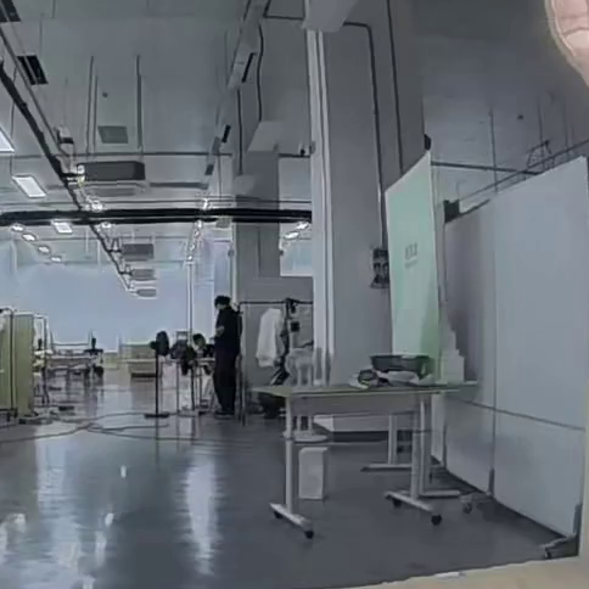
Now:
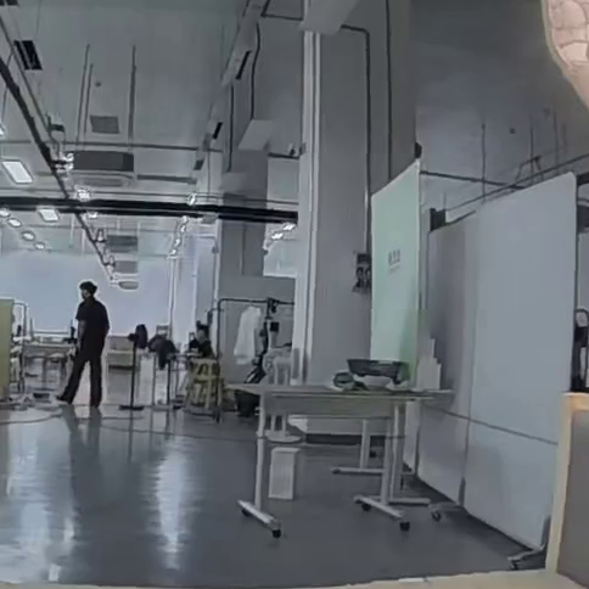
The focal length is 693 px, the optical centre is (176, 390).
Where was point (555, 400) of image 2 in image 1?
[580, 387]
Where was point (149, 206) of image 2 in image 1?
[162, 213]
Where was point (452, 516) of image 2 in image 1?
[482, 507]
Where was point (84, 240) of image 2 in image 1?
[100, 250]
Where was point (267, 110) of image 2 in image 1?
[274, 111]
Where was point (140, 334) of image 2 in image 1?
[161, 341]
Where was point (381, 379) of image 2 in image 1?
[405, 373]
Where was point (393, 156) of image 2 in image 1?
[403, 149]
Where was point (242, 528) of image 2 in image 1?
[275, 531]
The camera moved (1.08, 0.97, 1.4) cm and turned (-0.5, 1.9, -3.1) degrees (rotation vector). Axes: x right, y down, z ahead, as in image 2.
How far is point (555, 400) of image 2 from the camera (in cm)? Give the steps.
In image 1: (580, 387)
Lens distortion: too large to triangulate
Estimated depth ~ 283.1 cm
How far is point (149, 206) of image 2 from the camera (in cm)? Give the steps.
In image 1: (162, 213)
Lens distortion: small
Corrected for the turn = (162, 213) rotated by (0.5, -1.9, 3.1) degrees = (149, 205)
Parallax in y = 205 - 206 = -1 px, too small to triangulate
Estimated depth ~ 807.1 cm
